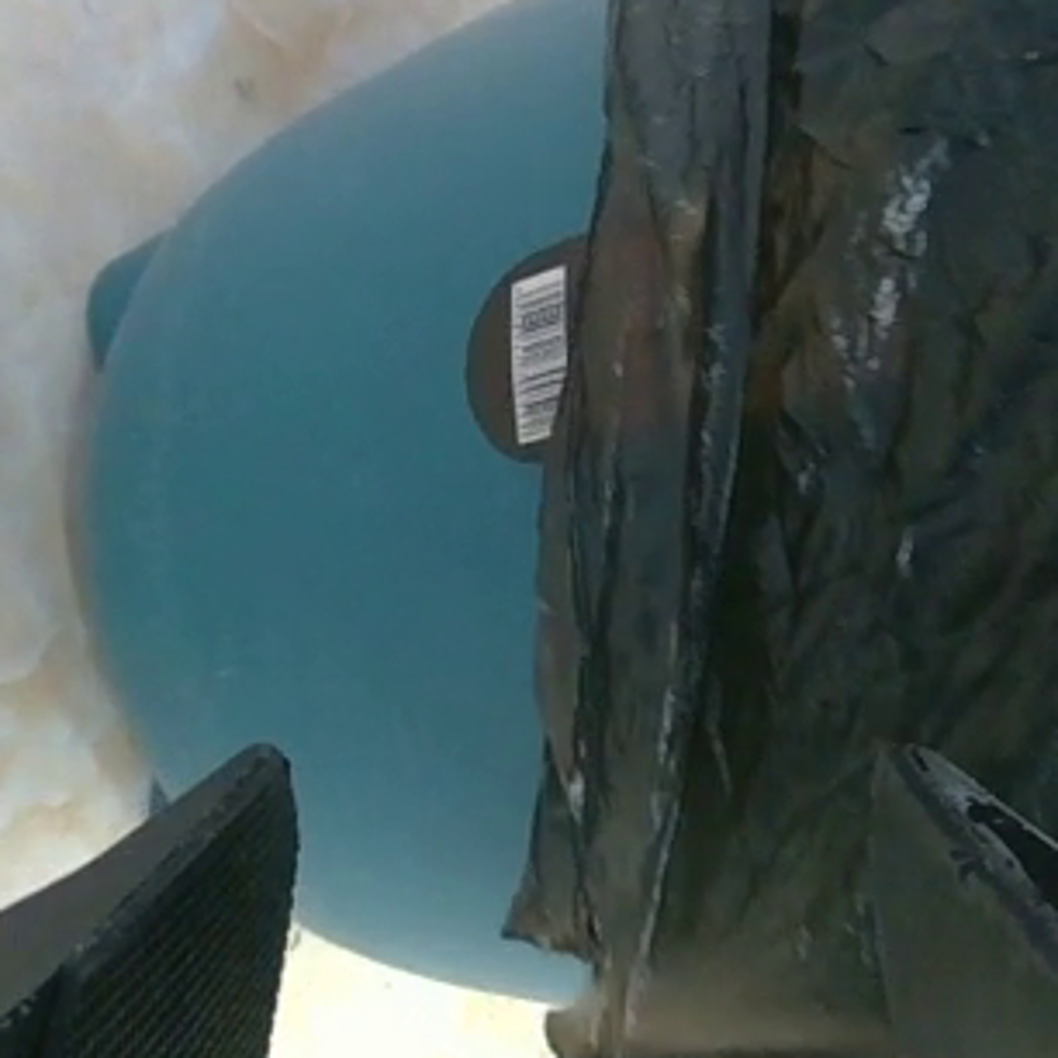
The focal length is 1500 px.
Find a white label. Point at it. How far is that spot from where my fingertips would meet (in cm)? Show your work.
Where the fingertips would meet: pixel (584, 786), depth ≈ 14.9 cm
White label: pixel (534, 295), depth ≈ 20.4 cm
Forward = object depth - fingertip depth = 20.4 - 14.9 = 5.5 cm
Right of the fingertips ≈ -0.7 cm
Down from the fingertips ≈ -6.0 cm
Distance = √(forward² + right² + down²) = √(5.5² + (-0.7)² + (-6.0)²) = 8.2 cm
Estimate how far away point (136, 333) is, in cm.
28.8
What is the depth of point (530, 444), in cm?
20.3
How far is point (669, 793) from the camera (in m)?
0.171
